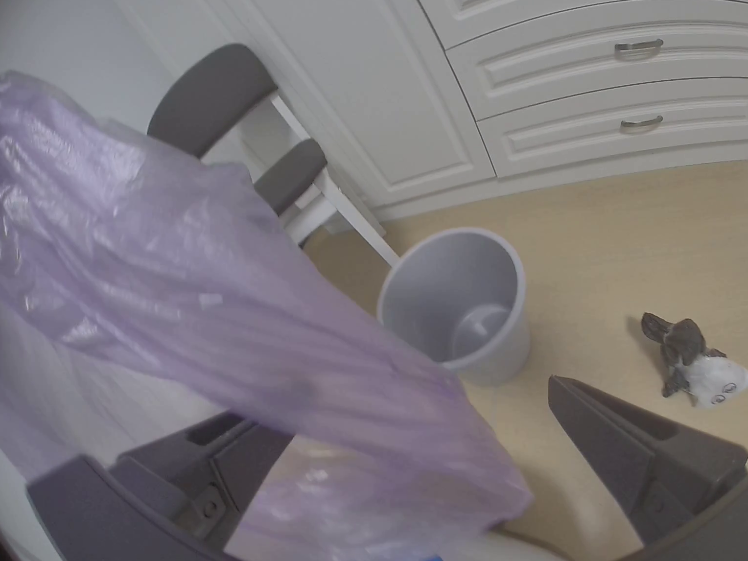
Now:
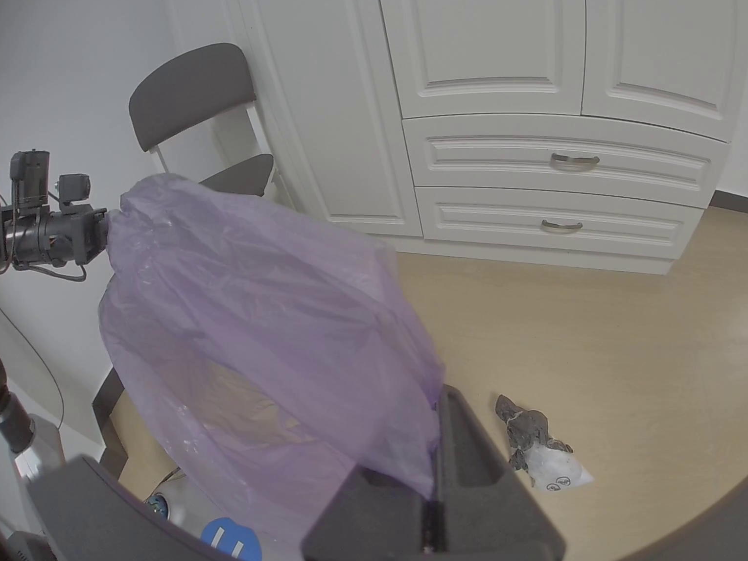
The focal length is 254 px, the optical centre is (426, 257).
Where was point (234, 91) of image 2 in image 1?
[254, 87]
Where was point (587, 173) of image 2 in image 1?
[653, 58]
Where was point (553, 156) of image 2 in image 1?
[616, 47]
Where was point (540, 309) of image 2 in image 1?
[644, 218]
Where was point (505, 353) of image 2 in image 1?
[626, 271]
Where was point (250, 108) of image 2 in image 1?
[275, 98]
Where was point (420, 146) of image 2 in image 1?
[472, 74]
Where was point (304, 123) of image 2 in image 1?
[336, 94]
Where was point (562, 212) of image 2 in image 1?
[639, 107]
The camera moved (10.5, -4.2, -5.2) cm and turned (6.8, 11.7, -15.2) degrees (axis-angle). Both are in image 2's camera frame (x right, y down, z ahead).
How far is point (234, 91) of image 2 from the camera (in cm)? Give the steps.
Same point in image 1: (254, 87)
Lens distortion: too large to triangulate
Depth: about 51.3 cm
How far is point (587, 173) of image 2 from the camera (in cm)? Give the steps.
Same point in image 1: (653, 58)
Lens distortion: too large to triangulate
Depth: about 51.3 cm
